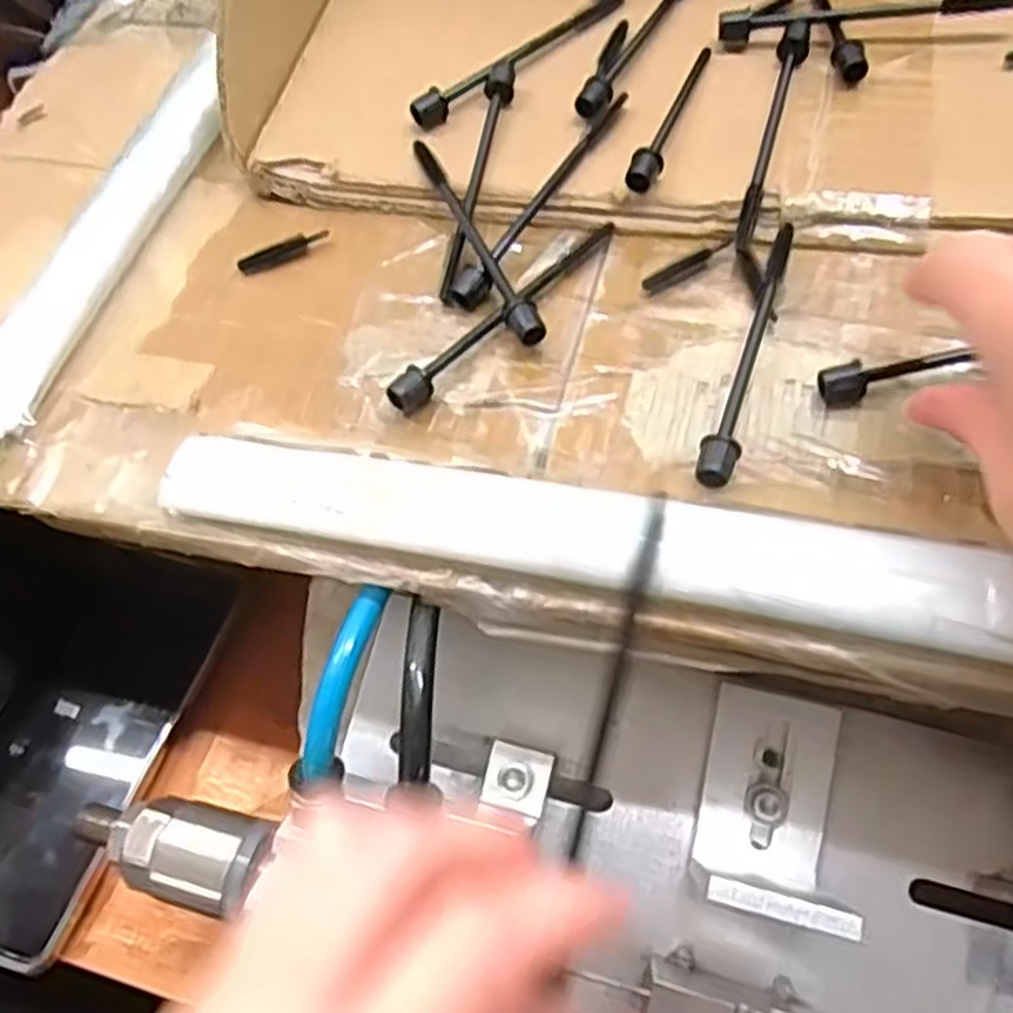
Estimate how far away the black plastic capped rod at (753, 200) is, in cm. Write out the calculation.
Opposite edges: (803, 21), (735, 246)
Real size ≈ 8.0 cm
Apparent size = √((803 − 735)² + (246 − 21)²) = 235 px
Focal length ≈ 860 px
Depth = focal length × real size / apparent size = 860 × 8.0 / 235 = 29.3 cm
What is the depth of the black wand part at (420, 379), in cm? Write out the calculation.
Opposite edges: (397, 410), (605, 223)
Real size ≈ 8.9 cm
Apparent size = √((605 − 397)² + (410 − 223)²) = 280 px
Depth = focal length × real size / apparent size = 860 × 8.9 / 280 = 27.3 cm
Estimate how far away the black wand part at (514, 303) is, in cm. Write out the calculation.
Opposite edges: (412, 148), (541, 341)
Real size ≈ 7.8 cm
Apparent size = √((541 − 412)² + (341 − 148)²) = 232 px
Depth = focal length × real size / apparent size = 860 × 7.8 / 232 = 28.9 cm
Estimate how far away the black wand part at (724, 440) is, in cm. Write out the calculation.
Opposite edges: (793, 228), (707, 487)
Real size ≈ 8.1 cm
Apparent size = √((793 − 707)² + (487 − 228)²) = 273 px
Depth = focal length × real size / apparent size = 860 × 8.1 / 273 = 25.5 cm
